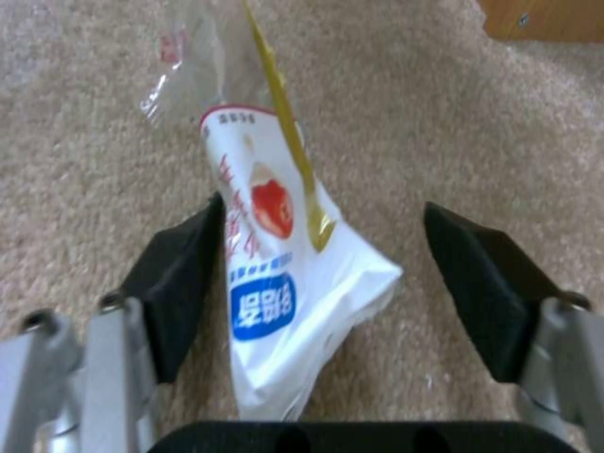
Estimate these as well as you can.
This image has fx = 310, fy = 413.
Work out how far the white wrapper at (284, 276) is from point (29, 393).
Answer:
5.8 cm
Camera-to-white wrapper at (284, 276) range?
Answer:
8.5 cm
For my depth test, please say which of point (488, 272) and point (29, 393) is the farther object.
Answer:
point (488, 272)
